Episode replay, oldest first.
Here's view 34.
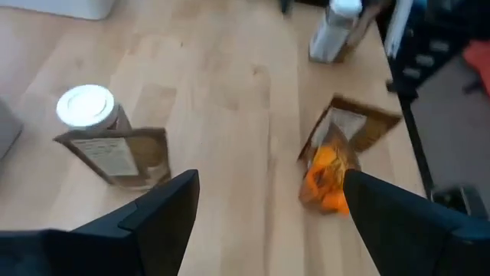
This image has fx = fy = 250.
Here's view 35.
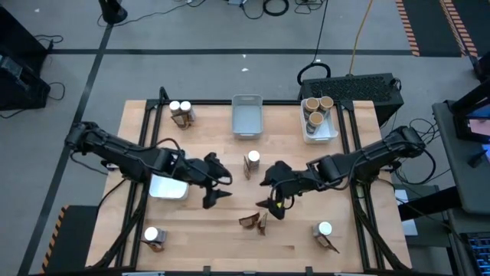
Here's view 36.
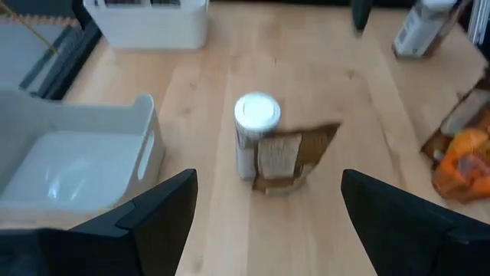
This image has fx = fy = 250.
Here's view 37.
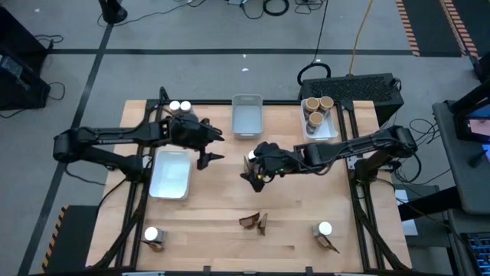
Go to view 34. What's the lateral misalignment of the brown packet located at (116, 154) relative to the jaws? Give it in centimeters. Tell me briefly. 12.5 centimeters to the left to line up with the brown packet located at (116, 154).
